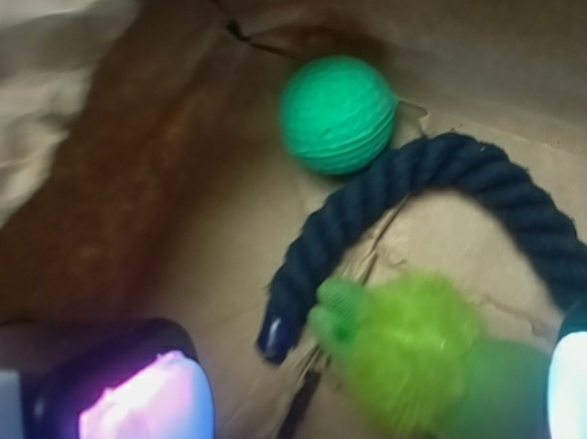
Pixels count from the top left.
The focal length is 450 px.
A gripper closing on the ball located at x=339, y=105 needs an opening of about 3.8 centimeters.
